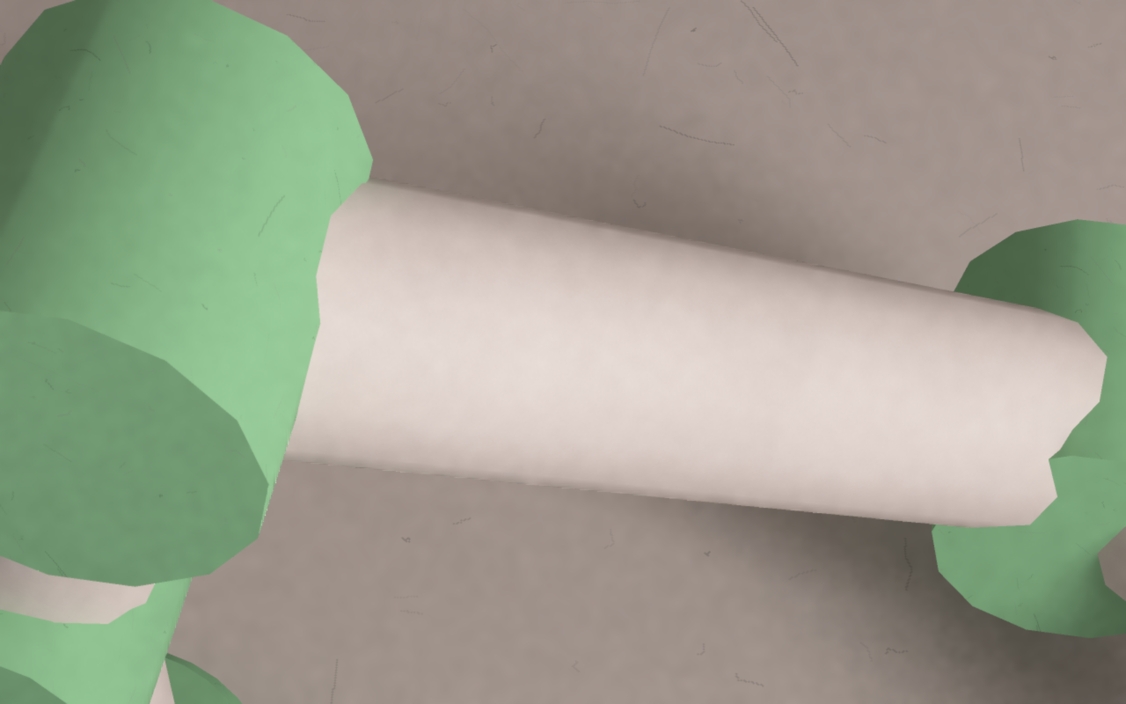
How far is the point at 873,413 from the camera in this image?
0.63 m

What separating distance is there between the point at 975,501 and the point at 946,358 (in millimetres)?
52

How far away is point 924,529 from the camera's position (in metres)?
0.82

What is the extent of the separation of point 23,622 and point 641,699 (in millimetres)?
269

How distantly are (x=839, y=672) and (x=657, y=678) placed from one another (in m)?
0.06

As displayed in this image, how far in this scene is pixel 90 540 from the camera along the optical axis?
507mm

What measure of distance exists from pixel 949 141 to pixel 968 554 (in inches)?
11.23

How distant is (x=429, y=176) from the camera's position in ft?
3.09

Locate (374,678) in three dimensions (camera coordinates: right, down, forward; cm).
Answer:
(-6.5, 11.2, 77.7)

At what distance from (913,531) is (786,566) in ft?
0.16

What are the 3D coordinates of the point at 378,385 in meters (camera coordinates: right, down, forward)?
(-0.043, 0.008, 0.525)

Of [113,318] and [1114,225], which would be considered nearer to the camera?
[113,318]

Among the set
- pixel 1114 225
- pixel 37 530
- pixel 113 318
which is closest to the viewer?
pixel 113 318

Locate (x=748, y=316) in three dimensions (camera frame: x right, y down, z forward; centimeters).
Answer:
(4.9, -0.9, 59.9)

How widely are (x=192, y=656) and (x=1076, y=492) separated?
12.07 inches

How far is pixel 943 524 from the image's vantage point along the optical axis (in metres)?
0.70

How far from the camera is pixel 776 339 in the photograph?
0.60 m

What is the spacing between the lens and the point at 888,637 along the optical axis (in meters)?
0.79

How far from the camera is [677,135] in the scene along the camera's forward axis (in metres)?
0.96

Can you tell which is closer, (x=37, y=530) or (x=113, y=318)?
(x=113, y=318)

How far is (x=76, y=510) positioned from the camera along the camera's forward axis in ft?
1.64

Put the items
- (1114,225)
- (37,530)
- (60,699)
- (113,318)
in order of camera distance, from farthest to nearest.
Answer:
(1114,225)
(60,699)
(37,530)
(113,318)
